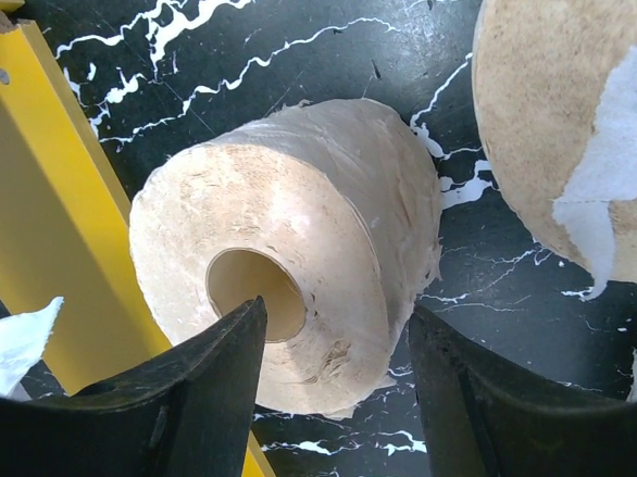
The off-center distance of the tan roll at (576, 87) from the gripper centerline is 5.5 centimeters right.
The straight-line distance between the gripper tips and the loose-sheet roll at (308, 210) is 3.9 centimeters.
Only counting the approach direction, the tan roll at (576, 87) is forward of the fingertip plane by 0.9 centimeters.
